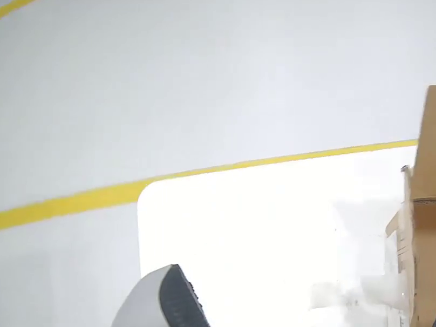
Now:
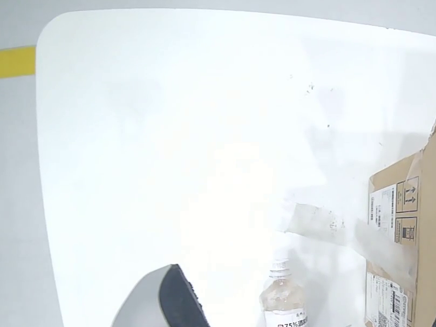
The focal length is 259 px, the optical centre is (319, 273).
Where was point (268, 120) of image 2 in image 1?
[287, 233]
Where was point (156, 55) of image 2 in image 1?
[211, 202]
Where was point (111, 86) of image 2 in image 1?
[183, 226]
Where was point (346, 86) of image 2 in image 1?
[343, 199]
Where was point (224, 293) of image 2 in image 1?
out of view
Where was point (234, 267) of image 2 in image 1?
out of view
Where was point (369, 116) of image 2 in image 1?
[364, 218]
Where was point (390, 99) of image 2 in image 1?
[380, 202]
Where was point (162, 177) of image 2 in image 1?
[216, 283]
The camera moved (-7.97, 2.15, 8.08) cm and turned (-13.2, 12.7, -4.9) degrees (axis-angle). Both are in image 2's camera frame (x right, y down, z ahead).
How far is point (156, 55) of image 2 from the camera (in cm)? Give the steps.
Match in image 1: (211, 202)
Lens distortion: too large to triangulate
Depth by eye: about 31.5 cm
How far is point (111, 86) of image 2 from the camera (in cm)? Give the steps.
Match in image 1: (183, 226)
Lens distortion: too large to triangulate
Depth by eye: about 31.4 cm
